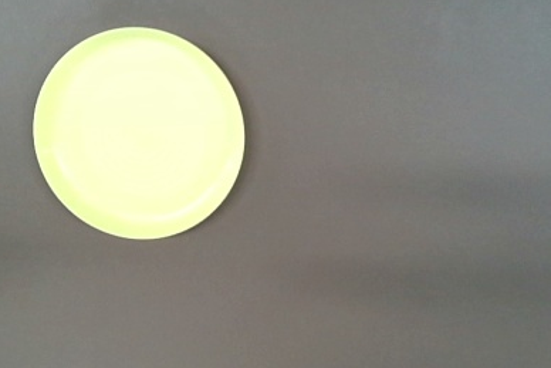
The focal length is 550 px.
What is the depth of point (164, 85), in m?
0.480
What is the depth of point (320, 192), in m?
0.503
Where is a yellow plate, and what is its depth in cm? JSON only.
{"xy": [138, 124], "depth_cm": 48.9}
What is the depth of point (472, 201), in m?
0.501
